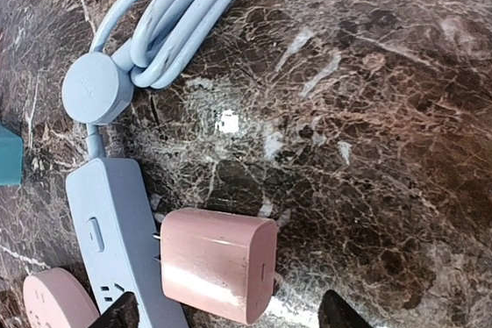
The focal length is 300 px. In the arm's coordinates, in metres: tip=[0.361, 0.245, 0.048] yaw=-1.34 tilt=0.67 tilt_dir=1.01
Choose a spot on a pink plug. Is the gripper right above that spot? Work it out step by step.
Pink plug: pixel (219, 274)
Going straight down, the gripper lands at: (241, 297)
Offset right in the image ≈ -0.008 m
Offset up in the image ≈ 0.008 m
Image right, in the arm's axes = (cos(yaw), sin(yaw)) = (cos(-1.34), sin(-1.34)) = (0.229, -0.973)
Image up, in the arm's axes = (-sin(yaw), cos(yaw)) = (0.973, 0.229)
Move = offset right × image right + offset up × image up = -0.008 × (0.229, -0.973) + 0.008 × (0.973, 0.229) = (0.006, 0.010) m
Goal = tip + move = (0.361, 0.245) + (0.006, 0.010) = (0.367, 0.255) m
Distance to move = √(0.006² + 0.010²) = 0.012 m
Lined up (within 0.02 m)? 0.012 < 0.02, so yes
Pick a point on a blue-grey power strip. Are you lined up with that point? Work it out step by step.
Blue-grey power strip: pixel (117, 244)
Going straight down, the gripper lands at: (241, 297)
Offset right in the image ≈ -0.065 m
Offset up in the image ≈ 0.010 m
Image right, in the arm's axes = (cos(yaw), sin(yaw)) = (cos(-1.34), sin(-1.34)) = (0.229, -0.973)
Image up, in the arm's axes = (-sin(yaw), cos(yaw)) = (0.973, 0.229)
Move = offset right × image right + offset up × image up = -0.065 × (0.229, -0.973) + 0.010 × (0.973, 0.229) = (-0.005, 0.066) m
Goal = tip + move = (0.361, 0.245) + (-0.005, 0.066) = (0.356, 0.311) m
Distance to move = √((-0.005)² + 0.066²) = 0.066 m
Lined up (within 0.02 m)? 0.066 ≥ 0.02, so no
